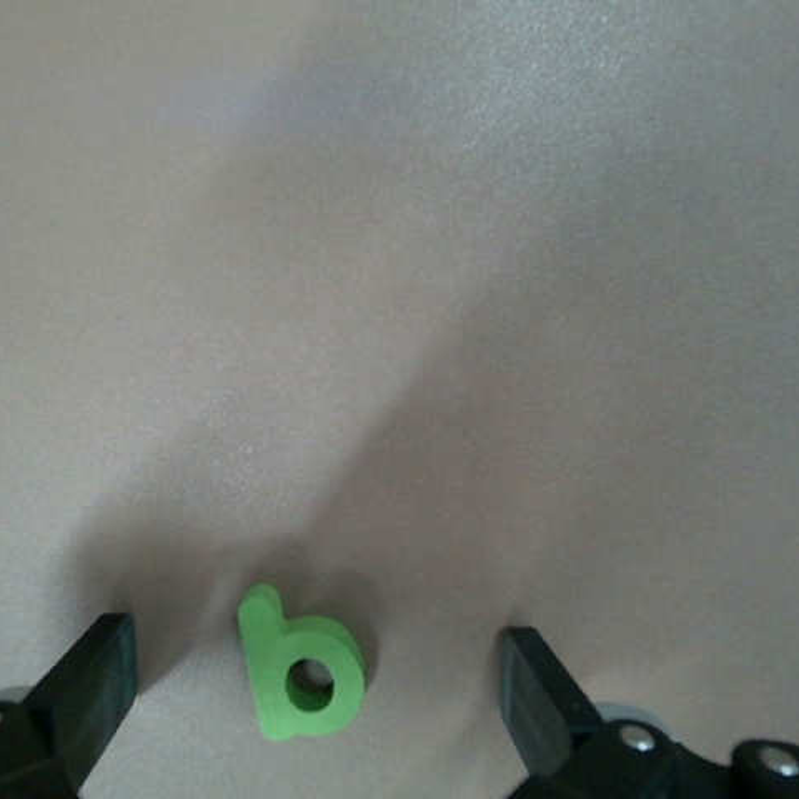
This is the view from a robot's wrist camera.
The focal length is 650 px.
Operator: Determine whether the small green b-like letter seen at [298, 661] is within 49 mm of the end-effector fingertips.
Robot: yes
